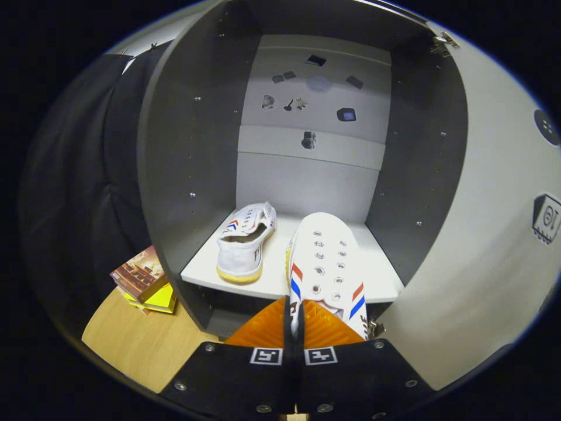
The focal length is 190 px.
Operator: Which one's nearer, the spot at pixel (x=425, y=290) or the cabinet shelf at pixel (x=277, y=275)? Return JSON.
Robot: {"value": "spot at pixel (x=425, y=290)"}
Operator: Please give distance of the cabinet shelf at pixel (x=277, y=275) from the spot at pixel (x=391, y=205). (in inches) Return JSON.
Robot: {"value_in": 10.4}
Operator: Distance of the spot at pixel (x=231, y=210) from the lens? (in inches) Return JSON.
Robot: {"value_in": 17.7}
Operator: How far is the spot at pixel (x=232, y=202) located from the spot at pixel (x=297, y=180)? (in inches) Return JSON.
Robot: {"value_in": 6.5}
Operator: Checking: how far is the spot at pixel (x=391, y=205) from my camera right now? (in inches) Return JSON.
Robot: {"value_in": 13.2}
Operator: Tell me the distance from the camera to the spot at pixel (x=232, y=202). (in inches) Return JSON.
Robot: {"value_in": 17.8}
